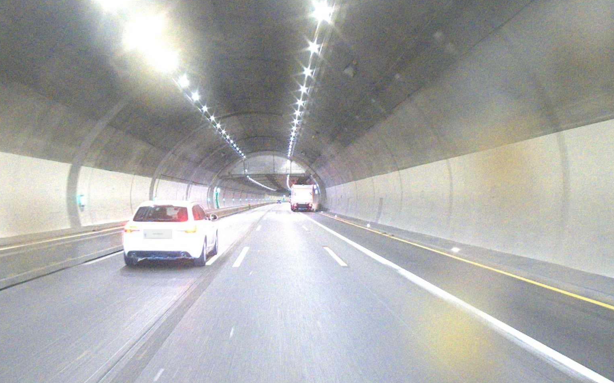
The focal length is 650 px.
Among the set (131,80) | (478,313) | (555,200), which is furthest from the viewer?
(131,80)

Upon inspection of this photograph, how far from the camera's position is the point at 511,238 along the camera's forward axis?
18367 millimetres

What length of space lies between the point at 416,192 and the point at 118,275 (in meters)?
21.1

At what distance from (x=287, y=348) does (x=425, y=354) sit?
1.40 metres

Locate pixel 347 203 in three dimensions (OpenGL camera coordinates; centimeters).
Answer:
(393, -112, -6277)

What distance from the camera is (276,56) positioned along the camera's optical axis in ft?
101

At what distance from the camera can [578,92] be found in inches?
549

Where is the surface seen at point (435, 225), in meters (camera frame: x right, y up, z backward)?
(5.35, -1.36, -27.04)

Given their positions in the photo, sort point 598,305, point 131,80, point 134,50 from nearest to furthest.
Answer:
point 598,305
point 134,50
point 131,80

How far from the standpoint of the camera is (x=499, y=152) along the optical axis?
19654 mm

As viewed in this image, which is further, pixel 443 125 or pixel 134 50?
pixel 134 50

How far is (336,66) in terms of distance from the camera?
94.6 feet

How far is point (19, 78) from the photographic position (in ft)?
68.4

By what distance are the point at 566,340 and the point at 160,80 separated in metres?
27.6

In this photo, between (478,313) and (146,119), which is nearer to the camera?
(478,313)

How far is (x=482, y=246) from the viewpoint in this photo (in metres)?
20.6

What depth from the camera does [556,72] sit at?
14.3 metres

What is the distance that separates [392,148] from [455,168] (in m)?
10.0

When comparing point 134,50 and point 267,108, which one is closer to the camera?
point 134,50

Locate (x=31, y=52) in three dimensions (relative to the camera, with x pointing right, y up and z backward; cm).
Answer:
(-857, 413, -1994)

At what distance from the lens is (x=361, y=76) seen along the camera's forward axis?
27.8 meters

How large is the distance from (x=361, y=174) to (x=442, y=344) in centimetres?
4350

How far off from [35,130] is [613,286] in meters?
21.0
